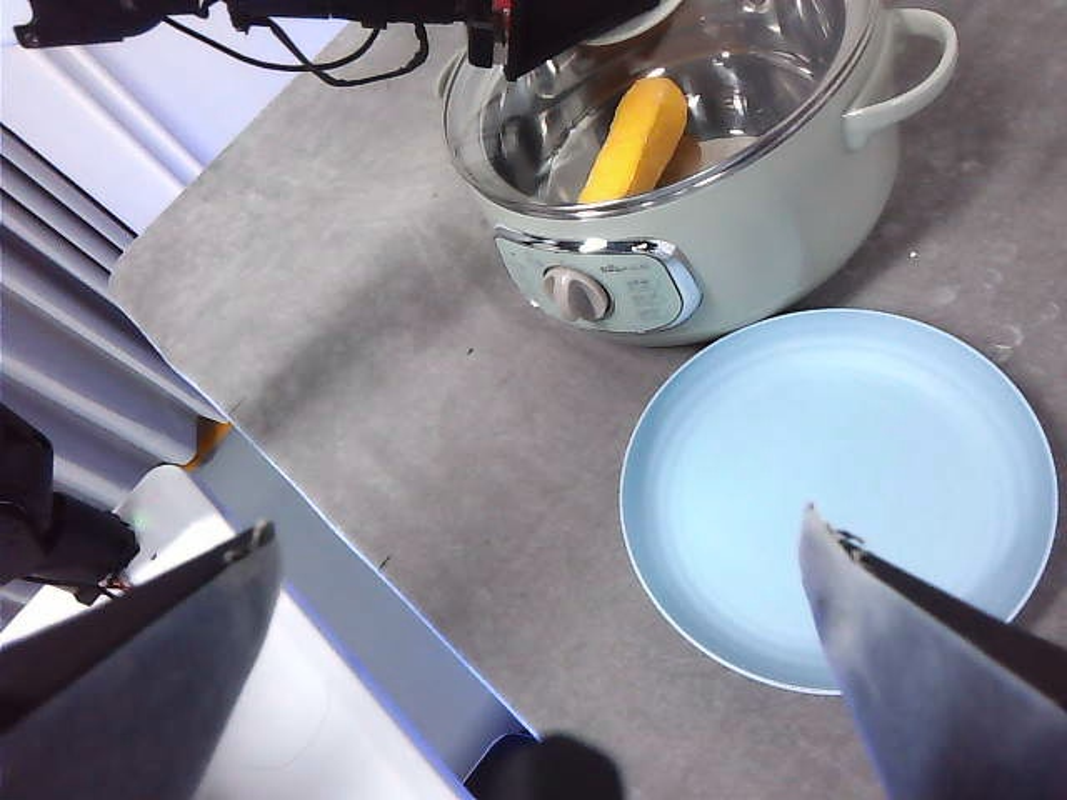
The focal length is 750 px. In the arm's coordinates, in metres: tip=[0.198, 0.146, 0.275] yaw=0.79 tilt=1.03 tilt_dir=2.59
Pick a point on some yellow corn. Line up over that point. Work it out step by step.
Yellow corn: at (632, 142)
Spot straight below the gripper: (745, 781)
Gap right in the image: about -0.008 m
Gap up in the image: about 0.339 m
Image right, in the arm's axes = (cos(yaw), sin(yaw)) = (cos(0.79), sin(0.79)) = (0.704, 0.710)
Image up, in the arm's axes = (-sin(yaw), cos(yaw)) = (-0.710, 0.704)
Move = gap right * image right + gap up * image up = -0.008 * (0.704, 0.710) + 0.339 * (-0.710, 0.704) = (-0.246, 0.233) m
Goal = tip + move = (0.198, 0.146) + (-0.246, 0.233) = (-0.048, 0.379) m
Distance to move = sqrt((-0.246)^2 + 0.233^2) = 0.339 m
Lined up to begin with (within 0.02 m)? 0.339 >= 0.02, so no
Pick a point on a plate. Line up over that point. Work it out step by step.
Plate: at (836, 484)
Spot straight below the gripper: (745, 781)
Gap right in the image: about 0.066 m
Gap up in the image: about 0.132 m
Image right, in the arm's axes = (cos(yaw), sin(yaw)) = (cos(0.79), sin(0.79)) = (0.704, 0.710)
Image up, in the arm's axes = (-sin(yaw), cos(yaw)) = (-0.710, 0.704)
Move = gap right * image right + gap up * image up = 0.066 * (0.704, 0.710) + 0.132 * (-0.710, 0.704) = (-0.047, 0.140) m
Goal = tip + move = (0.198, 0.146) + (-0.047, 0.140) = (0.151, 0.286) m
Distance to move = sqrt((-0.047)^2 + 0.140^2) = 0.148 m
Lined up to begin with (within 0.02 m)? 0.148 >= 0.02, so no
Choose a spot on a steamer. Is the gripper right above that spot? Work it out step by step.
Steamer: at (734, 217)
Spot straight below the gripper: (745, 781)
Gap right in the image: about 0.043 m
Gap up in the image: about 0.228 m
Image right, in the arm's axes = (cos(yaw), sin(yaw)) = (cos(0.79), sin(0.79)) = (0.704, 0.710)
Image up, in the arm's axes = (-sin(yaw), cos(yaw)) = (-0.710, 0.704)
Move = gap right * image right + gap up * image up = 0.043 * (0.704, 0.710) + 0.228 * (-0.710, 0.704) = (-0.132, 0.191) m
Goal = tip + move = (0.198, 0.146) + (-0.132, 0.191) = (0.066, 0.337) m
Distance to move = sqrt((-0.132)^2 + 0.191^2) = 0.232 m
Lined up (within 0.02 m)? 0.232 >= 0.02, so no
